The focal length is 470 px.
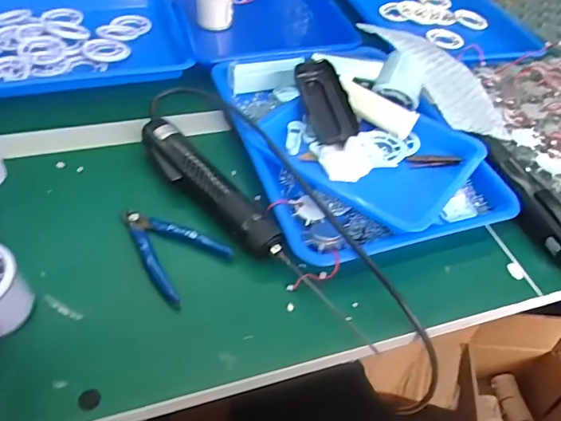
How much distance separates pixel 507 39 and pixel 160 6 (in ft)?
1.833

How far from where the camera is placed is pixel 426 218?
447 millimetres

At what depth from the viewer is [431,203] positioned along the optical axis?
18.23 inches

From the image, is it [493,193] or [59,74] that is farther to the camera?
[59,74]

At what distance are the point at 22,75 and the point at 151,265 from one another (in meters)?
0.341

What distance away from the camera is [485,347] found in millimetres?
1126

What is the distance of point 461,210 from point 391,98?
0.167 metres

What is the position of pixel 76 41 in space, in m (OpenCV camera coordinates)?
(-0.281, -0.233, 0.647)

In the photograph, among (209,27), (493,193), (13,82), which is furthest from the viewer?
(209,27)

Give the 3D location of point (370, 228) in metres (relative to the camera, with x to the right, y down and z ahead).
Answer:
(0.091, 0.018, 0.474)

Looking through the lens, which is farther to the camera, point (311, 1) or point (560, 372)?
point (560, 372)

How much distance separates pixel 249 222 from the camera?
1.411 ft

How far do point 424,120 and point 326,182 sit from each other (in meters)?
0.165

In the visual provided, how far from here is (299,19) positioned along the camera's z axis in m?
0.775

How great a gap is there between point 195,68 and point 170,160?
0.650 ft

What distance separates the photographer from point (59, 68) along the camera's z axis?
1.991 feet

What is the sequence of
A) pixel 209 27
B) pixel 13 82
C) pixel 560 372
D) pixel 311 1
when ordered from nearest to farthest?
pixel 13 82 → pixel 209 27 → pixel 311 1 → pixel 560 372

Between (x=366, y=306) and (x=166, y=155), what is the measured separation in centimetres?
25.2

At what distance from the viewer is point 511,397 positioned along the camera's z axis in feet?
3.546

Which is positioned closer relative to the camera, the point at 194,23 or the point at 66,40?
the point at 66,40

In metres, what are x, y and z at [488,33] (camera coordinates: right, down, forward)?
(0.355, -0.300, 0.801)

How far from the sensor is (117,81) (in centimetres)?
63.0

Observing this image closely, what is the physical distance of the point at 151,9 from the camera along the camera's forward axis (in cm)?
73.5
